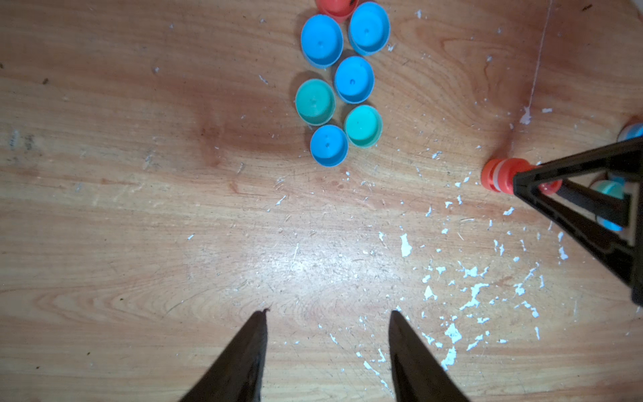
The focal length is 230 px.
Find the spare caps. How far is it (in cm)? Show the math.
Location: (351, 79)
Opposite edges: (334, 80), (374, 80)
Apparent span = 374 − 334 = 40 px
Real span ≈ 2.7 cm
Depth = focal length × real span / apparent span = 230 × 2.7 / 40 = 15.5 cm
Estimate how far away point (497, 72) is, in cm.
17.2
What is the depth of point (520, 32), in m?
0.169
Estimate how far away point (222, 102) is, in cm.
14.3
